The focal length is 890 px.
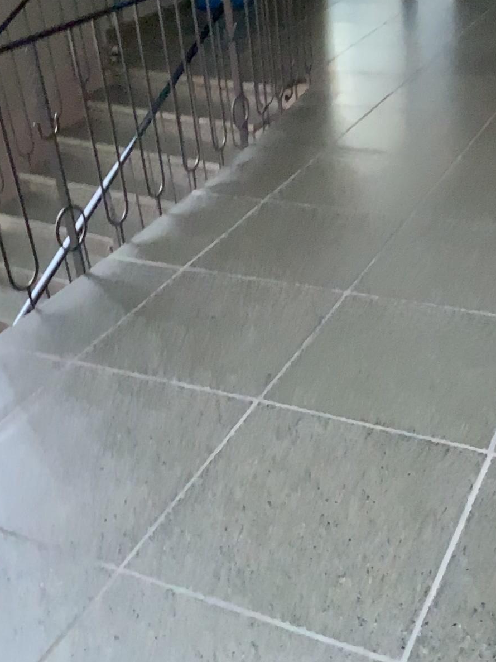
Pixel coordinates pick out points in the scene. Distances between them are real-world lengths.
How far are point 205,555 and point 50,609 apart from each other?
1.15 feet

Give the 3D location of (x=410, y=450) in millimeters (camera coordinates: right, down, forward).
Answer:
(424, 310, 2330)

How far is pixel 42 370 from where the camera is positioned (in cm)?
287

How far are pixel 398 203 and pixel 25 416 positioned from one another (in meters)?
1.80

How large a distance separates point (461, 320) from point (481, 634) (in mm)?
1217

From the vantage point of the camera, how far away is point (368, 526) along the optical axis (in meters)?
2.12

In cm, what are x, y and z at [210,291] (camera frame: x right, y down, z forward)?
(-14, -14, 320)

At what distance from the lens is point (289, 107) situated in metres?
4.79

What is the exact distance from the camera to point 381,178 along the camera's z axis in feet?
12.8

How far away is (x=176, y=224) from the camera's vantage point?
3738 mm

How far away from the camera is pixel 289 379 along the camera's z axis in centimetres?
267

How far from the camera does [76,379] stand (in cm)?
281

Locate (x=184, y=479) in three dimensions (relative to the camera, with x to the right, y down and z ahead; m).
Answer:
(-0.16, 0.38, 2.35)

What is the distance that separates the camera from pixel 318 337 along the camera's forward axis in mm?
2848

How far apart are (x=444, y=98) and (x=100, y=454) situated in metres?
3.10

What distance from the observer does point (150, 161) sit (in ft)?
14.7
